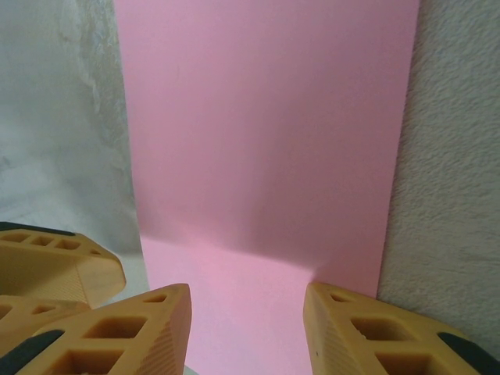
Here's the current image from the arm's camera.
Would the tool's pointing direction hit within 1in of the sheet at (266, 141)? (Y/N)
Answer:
N.
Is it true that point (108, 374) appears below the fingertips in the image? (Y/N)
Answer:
Y.
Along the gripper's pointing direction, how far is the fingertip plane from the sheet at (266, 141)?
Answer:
Approx. 0.013m.
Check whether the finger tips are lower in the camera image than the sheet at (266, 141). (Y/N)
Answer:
Y.
